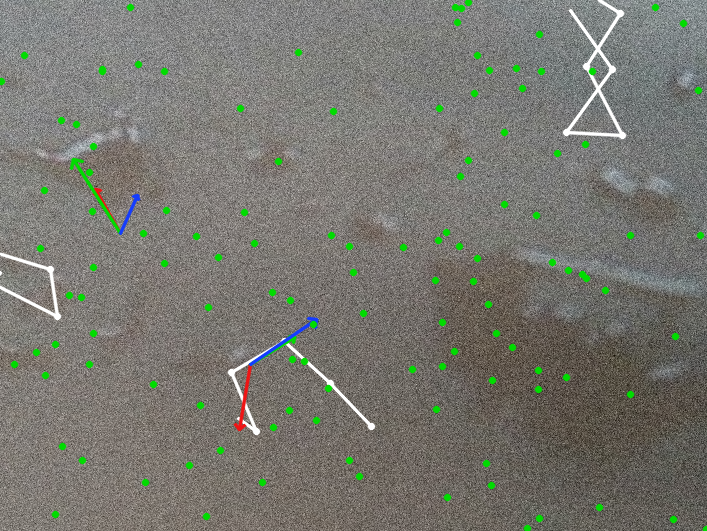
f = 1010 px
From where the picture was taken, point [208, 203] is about nineteen inches away.
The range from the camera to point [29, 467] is twenty inches.
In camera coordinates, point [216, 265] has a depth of nineteen inches.
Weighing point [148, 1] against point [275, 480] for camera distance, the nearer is point [148, 1].
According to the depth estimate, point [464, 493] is twenty-one inches from the camera.
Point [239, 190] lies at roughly nineteen inches from the camera.
